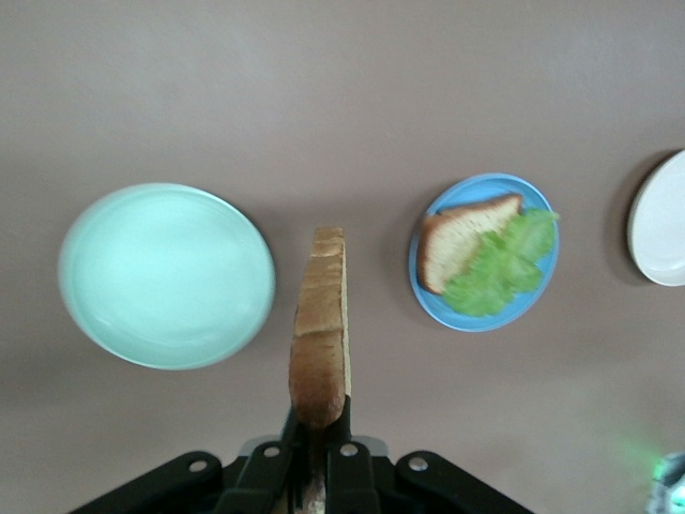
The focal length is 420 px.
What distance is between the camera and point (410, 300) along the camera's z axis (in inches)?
20.73

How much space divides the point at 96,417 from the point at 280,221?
1.017ft

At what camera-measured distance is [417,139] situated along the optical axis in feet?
1.539

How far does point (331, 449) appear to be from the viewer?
0.390 ft

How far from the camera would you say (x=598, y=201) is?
21.71 inches

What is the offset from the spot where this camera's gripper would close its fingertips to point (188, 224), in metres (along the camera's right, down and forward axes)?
(-0.153, -0.101, 0.266)

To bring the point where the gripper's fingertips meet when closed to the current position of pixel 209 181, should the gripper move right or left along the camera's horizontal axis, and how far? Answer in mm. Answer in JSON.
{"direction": "left", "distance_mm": 131}

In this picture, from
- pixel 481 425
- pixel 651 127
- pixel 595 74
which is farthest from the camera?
pixel 481 425

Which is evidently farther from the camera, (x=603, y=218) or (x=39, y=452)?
(x=603, y=218)

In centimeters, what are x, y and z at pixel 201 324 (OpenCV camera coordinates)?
(-16.2, 7.1, 46.6)

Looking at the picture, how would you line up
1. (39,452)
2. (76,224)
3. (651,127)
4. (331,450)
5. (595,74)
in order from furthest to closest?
(651,127) → (595,74) → (39,452) → (76,224) → (331,450)

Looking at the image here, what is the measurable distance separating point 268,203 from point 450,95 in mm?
236

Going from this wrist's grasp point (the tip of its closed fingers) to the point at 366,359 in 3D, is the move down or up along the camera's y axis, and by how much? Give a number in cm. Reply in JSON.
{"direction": "down", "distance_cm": 6.4}

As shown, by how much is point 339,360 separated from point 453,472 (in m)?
0.048

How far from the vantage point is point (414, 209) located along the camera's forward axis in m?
0.492

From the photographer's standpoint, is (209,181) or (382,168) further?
(382,168)

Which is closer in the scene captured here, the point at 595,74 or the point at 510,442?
the point at 595,74

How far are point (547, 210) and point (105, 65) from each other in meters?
0.498

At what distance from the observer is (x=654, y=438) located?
2.379 feet

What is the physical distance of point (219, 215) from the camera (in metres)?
0.430

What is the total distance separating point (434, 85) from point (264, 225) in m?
0.242

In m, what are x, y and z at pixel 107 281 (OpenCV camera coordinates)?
(-0.247, 0.020, 0.426)

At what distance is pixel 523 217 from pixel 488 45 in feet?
0.651

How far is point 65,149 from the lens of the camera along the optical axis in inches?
15.34

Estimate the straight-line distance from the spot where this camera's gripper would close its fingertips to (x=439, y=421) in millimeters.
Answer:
485

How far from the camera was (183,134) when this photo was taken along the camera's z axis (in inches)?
16.14

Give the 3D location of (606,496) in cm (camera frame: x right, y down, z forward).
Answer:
(46.8, 42.2, 74.0)
